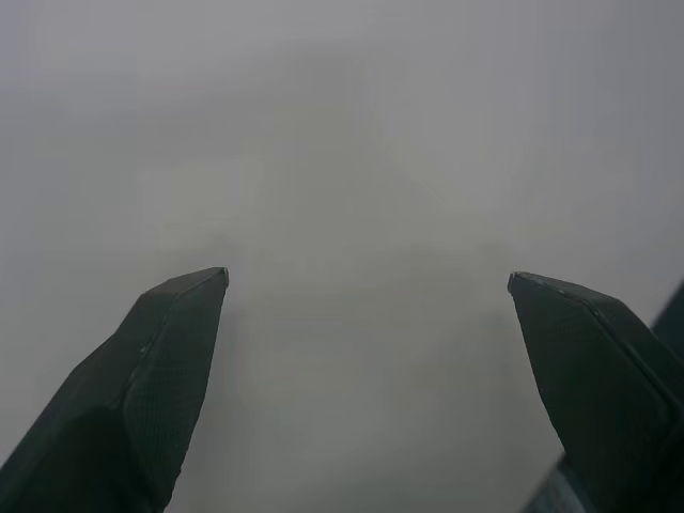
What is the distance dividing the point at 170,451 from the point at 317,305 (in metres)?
0.056

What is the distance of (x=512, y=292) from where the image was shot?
98 mm

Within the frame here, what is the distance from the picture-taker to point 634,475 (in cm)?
6.0

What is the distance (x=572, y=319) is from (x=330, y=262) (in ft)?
0.207

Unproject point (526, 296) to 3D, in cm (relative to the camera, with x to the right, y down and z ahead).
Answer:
(4.1, 0.9, 9.4)

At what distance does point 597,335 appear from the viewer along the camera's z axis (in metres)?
0.069

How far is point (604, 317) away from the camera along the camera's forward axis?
0.069 m

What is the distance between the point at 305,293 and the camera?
11.7 cm

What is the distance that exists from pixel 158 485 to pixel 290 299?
0.059 metres

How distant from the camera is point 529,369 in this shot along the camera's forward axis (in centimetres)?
10.1

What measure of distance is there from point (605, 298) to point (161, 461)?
0.079 m

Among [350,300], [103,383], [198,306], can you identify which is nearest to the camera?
[103,383]

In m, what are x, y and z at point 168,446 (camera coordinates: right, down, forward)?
(-0.028, 0.030, 0.067)

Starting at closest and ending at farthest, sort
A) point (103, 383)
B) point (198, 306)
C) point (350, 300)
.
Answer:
point (103, 383)
point (198, 306)
point (350, 300)

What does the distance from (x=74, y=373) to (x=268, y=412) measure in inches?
2.02

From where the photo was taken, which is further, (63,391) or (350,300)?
(350,300)

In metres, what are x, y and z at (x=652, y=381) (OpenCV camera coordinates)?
(0.044, 0.017, 0.059)

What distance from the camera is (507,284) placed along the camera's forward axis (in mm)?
110

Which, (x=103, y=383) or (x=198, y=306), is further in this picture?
(x=198, y=306)

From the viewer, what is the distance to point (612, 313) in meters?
0.070

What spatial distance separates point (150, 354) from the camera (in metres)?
0.063

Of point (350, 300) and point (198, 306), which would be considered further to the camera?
point (350, 300)

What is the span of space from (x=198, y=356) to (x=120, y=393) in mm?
24
